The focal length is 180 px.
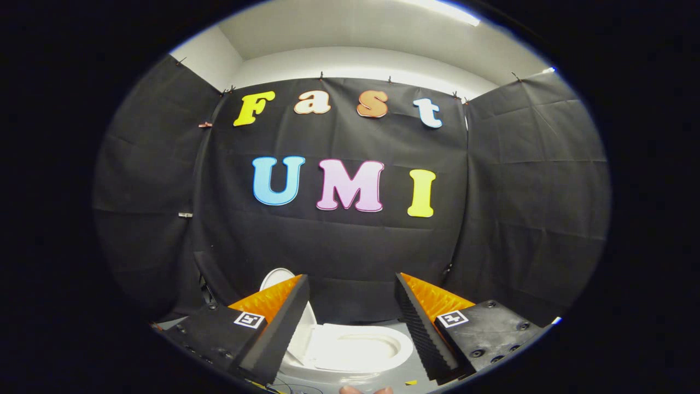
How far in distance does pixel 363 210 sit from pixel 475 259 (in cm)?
79.4

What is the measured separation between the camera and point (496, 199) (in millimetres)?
758

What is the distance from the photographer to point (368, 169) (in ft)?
3.23

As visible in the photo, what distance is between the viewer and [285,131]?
3.179ft

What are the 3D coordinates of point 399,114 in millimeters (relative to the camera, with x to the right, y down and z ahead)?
(290, -642, 996)

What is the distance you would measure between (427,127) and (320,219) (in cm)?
94.9

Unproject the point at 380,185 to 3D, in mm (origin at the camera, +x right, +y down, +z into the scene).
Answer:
(145, -94, 984)

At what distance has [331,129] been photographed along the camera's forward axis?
985 mm

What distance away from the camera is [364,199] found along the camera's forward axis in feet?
3.22

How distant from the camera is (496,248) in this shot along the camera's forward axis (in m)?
0.71

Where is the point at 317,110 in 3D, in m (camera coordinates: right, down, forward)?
(-0.243, -0.660, 0.982)

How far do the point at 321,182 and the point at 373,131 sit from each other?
0.47 metres

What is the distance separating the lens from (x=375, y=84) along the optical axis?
3.287 ft

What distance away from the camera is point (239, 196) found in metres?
0.95

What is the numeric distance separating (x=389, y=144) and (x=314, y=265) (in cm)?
94.7

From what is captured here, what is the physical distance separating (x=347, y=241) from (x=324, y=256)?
175 mm

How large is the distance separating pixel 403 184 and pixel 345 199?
0.34 metres

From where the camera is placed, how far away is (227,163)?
36.85 inches
